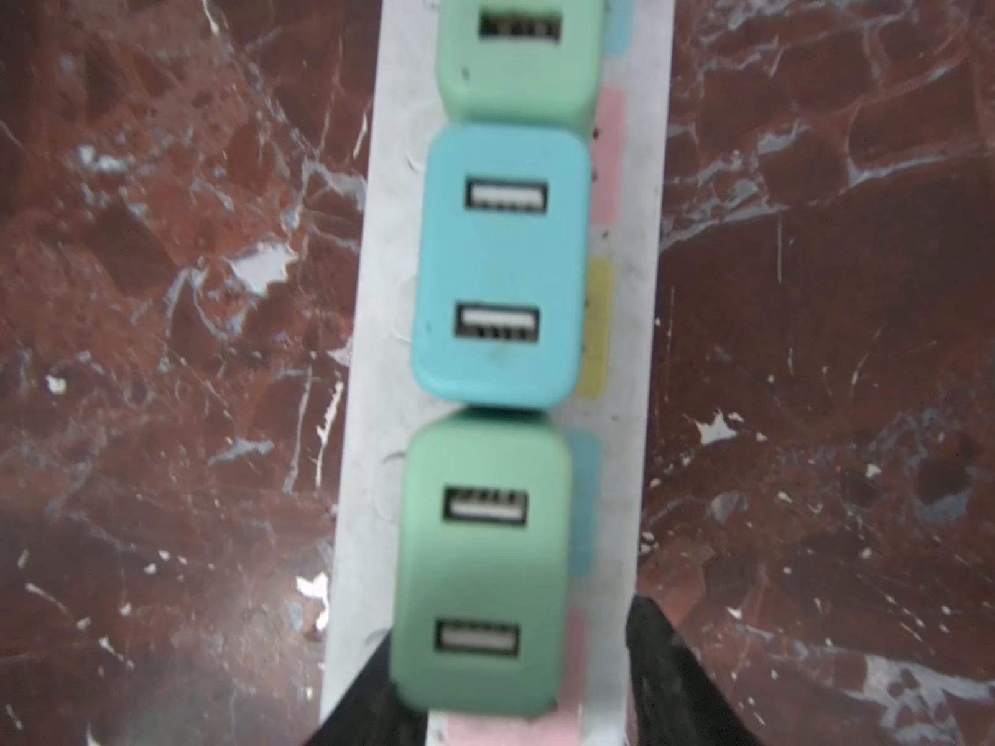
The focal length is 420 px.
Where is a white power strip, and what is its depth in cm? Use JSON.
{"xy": [364, 452], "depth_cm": 10.8}
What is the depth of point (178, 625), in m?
0.138
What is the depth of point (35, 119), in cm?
14.3
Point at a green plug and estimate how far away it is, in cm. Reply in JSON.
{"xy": [484, 567], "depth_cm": 6.1}
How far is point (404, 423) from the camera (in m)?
0.108
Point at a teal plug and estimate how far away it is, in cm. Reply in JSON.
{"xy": [502, 265], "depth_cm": 6.3}
